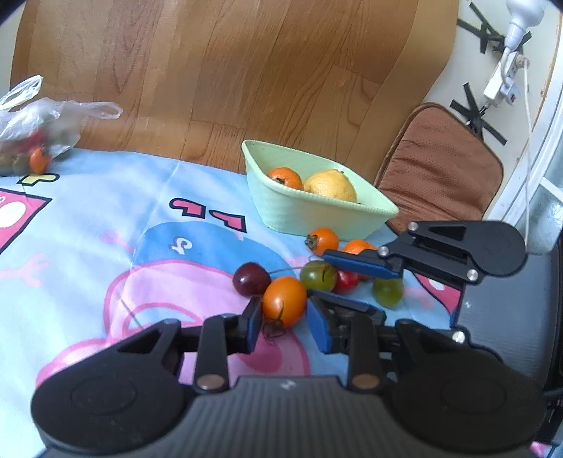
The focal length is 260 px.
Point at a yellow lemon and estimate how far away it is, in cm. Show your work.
Pixel: (329, 183)
Opposite edges: (307, 178), (353, 187)
Size in the image = √((353 - 307)² + (187 - 178)²) = 47 px
Physical size ≈ 5.3 cm
Distance = focal length × physical size / size in the image = 260 × 5.3 / 47 = 29.3 cm
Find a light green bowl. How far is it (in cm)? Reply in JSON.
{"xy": [288, 210], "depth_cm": 24.2}
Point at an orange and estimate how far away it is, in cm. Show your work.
Pixel: (284, 175)
Opposite edges: (271, 170), (302, 183)
Size in the image = √((302 - 271)² + (183 - 170)²) = 34 px
Physical size ≈ 3.3 cm
Distance = focal length × physical size / size in the image = 260 × 3.3 / 34 = 25.2 cm
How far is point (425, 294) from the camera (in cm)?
25.8
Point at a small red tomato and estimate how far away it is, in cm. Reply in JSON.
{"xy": [347, 280], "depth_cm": 20.2}
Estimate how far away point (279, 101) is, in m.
0.35
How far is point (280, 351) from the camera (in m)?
0.15
